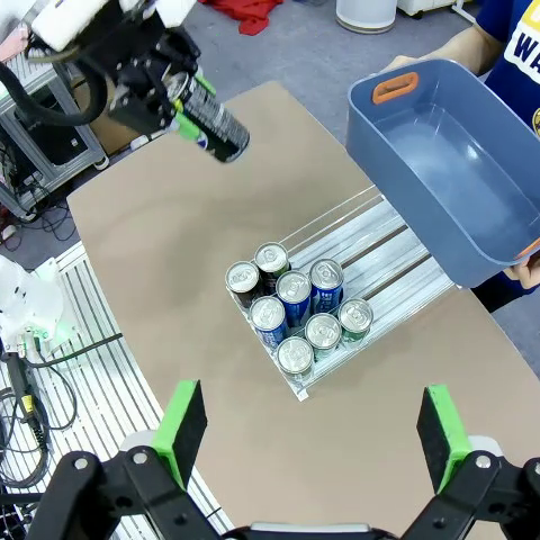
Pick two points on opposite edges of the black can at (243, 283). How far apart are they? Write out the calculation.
Actual size ≈ 5.2 cm
Edge pixels: (233, 293), (258, 270)
Size in pixels = √((258 − 233)² + (293 − 270)²) = 34 px
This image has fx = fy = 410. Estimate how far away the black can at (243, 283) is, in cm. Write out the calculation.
Distance = focal length × actual size ÷ size in pixels = 410 × 5.2 ÷ 34 = 62.7 cm
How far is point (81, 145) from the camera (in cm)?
174.9
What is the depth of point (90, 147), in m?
1.727
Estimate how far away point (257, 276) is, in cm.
61.9
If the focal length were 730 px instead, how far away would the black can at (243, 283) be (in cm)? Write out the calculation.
Distance = focal length × actual size ÷ size in pixels = 730 × 5.2 ÷ 34 = 111.6 cm
